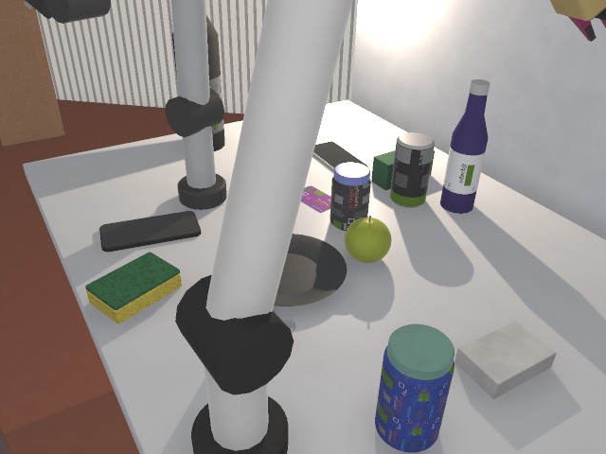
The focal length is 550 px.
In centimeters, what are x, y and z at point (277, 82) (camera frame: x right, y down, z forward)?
(-1.7, -9.8, 37.4)

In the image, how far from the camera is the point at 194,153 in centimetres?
93.4

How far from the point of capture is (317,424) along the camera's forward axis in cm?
60.4

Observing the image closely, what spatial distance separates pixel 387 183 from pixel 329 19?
69.9 cm

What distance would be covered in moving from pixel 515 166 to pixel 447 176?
19.2 cm

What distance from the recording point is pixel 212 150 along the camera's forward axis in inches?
37.50

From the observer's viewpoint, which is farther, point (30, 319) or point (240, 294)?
point (30, 319)

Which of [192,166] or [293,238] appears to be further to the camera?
[192,166]

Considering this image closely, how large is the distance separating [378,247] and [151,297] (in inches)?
13.01

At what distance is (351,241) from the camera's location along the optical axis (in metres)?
0.824

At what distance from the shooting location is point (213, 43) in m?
1.068

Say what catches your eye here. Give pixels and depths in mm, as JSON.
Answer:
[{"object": "card", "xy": [316, 199], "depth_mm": 1015}, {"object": "phone", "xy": [333, 155], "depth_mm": 1155}, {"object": "sponge", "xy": [133, 287], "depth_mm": 749}, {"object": "jar", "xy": [414, 387], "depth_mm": 516}]

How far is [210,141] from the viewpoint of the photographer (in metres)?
0.939

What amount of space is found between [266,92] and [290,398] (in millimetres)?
384

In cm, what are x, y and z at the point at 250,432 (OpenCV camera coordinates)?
(-5.0, 19.6, 52.7)

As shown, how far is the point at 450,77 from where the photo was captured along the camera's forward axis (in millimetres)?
1152

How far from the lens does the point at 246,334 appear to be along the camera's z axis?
1.443 ft

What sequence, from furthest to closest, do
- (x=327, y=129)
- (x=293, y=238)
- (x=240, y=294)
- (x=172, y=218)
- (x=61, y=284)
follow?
(x=61, y=284)
(x=327, y=129)
(x=172, y=218)
(x=293, y=238)
(x=240, y=294)
